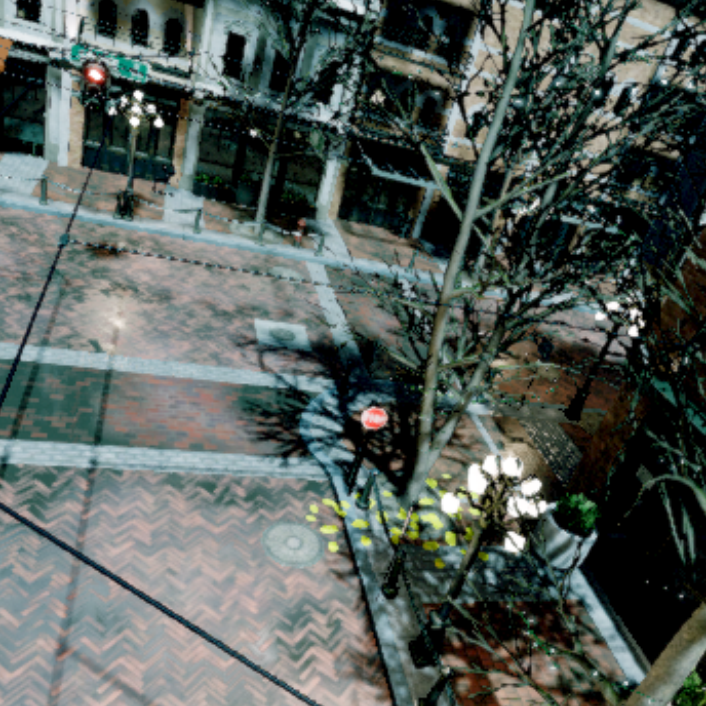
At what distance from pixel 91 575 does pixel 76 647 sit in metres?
1.18

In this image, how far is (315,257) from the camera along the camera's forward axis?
2253 centimetres

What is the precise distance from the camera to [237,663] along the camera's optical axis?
344 inches

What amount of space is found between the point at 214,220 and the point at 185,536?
14734mm

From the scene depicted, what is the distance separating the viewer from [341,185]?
26346mm

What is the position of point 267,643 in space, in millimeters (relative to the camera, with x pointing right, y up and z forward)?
(-1157, -4092, 9110)

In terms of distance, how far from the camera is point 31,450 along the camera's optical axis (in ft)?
37.4

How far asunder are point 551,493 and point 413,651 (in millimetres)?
5901

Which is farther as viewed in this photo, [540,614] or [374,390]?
[374,390]

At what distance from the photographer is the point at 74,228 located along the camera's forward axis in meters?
19.8

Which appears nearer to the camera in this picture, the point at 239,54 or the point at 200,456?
the point at 200,456

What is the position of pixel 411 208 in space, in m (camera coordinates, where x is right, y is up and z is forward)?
(2.54, 5.89, 27.37)

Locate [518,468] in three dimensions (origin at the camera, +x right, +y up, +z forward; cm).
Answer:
(199, -139, 760)

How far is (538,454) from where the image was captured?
15128mm

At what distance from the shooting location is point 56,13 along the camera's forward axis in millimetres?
21829

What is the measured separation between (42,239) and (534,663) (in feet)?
53.2

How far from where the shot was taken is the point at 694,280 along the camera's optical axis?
33.1ft

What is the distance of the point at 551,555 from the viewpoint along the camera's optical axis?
37.7ft

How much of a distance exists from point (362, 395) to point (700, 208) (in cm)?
857

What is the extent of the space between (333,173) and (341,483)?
16.2 metres

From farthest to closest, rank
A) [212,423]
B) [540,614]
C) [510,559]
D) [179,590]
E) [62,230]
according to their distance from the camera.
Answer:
[62,230], [212,423], [510,559], [540,614], [179,590]

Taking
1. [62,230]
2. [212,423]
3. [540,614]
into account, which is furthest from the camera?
[62,230]

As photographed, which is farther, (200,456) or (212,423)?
(212,423)
